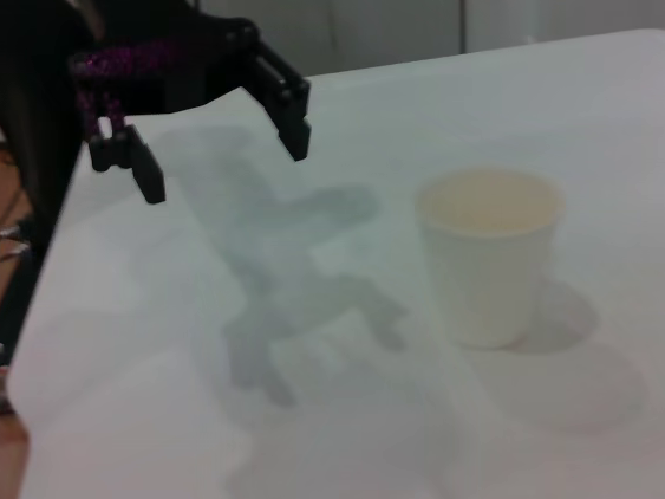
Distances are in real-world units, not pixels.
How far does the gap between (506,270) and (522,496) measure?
0.346ft

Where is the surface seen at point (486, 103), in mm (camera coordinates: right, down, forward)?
(141, -134, 653)

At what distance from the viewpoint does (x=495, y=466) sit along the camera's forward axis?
33.6 cm

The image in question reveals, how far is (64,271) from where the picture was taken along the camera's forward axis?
49.7 cm

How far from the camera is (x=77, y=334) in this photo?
0.442m

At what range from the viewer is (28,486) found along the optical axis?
35.3 cm

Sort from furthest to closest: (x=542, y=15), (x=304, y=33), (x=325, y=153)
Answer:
(x=304, y=33), (x=542, y=15), (x=325, y=153)

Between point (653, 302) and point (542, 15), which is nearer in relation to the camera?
point (653, 302)

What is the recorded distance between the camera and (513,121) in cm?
62.0

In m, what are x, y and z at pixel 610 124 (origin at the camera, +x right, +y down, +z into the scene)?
(0.233, -0.105, 0.599)

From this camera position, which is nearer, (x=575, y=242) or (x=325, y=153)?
(x=575, y=242)

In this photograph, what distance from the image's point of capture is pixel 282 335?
0.423 meters

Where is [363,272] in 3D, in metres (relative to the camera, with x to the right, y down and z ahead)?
(0.020, 0.015, 0.465)

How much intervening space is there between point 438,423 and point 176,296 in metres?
0.194

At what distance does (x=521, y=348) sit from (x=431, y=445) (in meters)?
0.085

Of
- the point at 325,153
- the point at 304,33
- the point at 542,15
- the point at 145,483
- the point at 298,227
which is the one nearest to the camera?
the point at 145,483

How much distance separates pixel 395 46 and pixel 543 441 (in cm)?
137.2

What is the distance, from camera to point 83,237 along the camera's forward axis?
53.0 centimetres

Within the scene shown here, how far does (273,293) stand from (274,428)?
0.110 m

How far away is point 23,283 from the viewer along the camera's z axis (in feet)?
5.320

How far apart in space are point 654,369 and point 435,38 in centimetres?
133.1

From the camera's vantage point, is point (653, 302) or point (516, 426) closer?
point (516, 426)

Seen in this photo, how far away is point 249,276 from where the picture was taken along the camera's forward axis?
0.473 m
